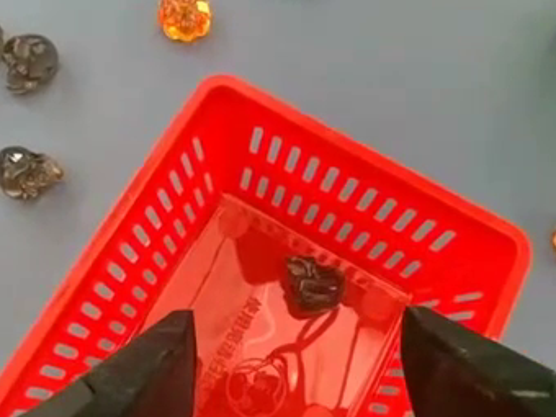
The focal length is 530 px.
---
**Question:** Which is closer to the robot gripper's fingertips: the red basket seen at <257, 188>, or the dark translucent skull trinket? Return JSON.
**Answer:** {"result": "red basket"}

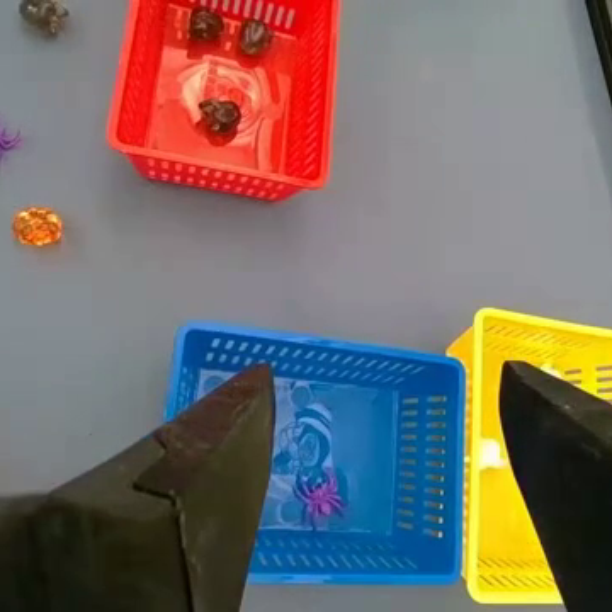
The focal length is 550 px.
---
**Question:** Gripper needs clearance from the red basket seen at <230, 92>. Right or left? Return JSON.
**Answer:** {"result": "right"}

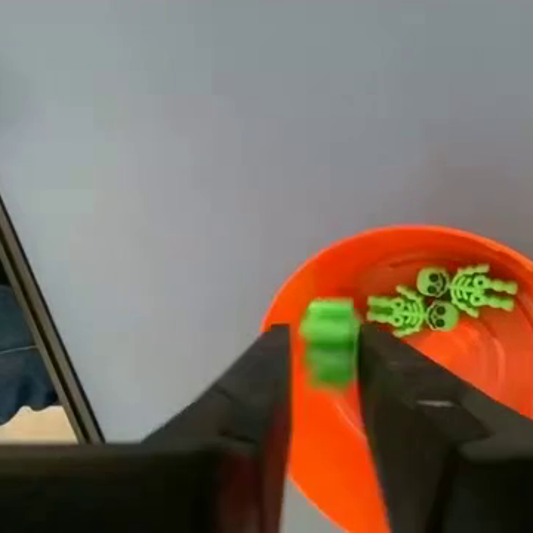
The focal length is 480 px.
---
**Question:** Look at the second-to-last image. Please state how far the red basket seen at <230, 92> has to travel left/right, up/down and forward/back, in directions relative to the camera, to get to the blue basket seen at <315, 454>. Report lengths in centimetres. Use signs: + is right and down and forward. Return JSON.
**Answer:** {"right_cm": 5.6, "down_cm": 22.2, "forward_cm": -3.5}

